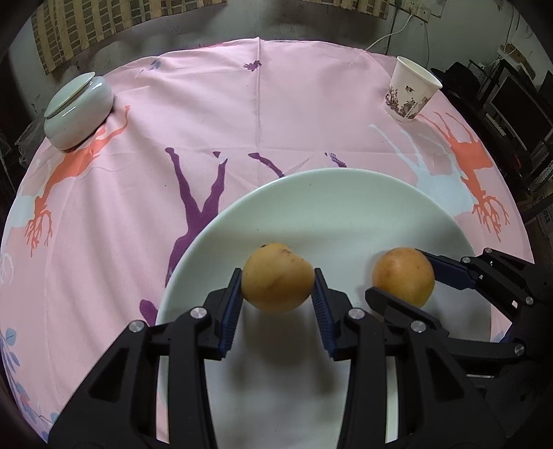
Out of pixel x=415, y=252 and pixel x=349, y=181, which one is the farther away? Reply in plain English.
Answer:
Pixel x=349, y=181 sits farther back.
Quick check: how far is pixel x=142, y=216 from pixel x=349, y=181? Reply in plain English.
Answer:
About 0.171 meters apart.
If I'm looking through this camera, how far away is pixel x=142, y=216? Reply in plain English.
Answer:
About 0.157 meters from the camera.
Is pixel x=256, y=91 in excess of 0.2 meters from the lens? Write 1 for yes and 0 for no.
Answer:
1
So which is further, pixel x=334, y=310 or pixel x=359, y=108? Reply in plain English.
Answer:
It's pixel x=359, y=108.
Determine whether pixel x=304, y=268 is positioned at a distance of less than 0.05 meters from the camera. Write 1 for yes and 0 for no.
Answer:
0
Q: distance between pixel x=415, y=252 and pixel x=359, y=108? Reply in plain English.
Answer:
Straight line: 0.211 meters.
